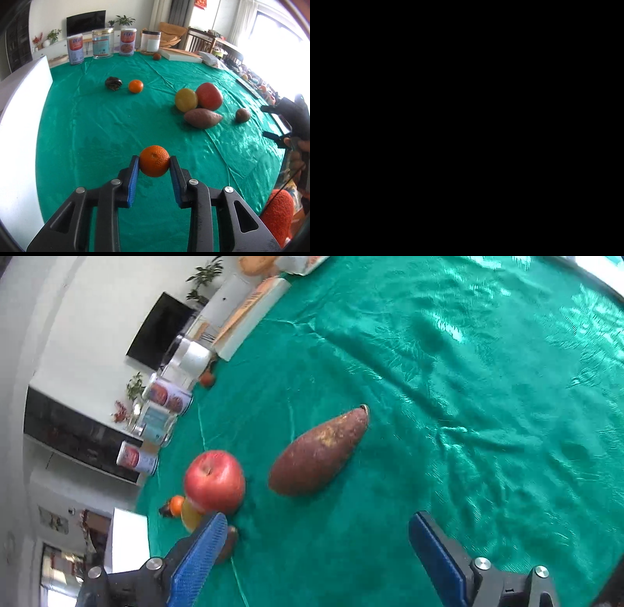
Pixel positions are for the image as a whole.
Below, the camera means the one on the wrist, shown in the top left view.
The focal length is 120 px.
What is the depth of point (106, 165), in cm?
15.3
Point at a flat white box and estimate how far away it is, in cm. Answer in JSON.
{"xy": [181, 56], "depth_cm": 45.9}
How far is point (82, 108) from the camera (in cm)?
21.1
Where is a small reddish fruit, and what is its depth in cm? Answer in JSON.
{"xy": [157, 56], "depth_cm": 41.6}
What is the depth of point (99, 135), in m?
0.181
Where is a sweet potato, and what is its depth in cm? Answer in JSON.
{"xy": [202, 118], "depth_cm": 19.9}
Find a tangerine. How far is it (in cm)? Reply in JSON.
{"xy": [154, 160], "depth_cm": 10.8}
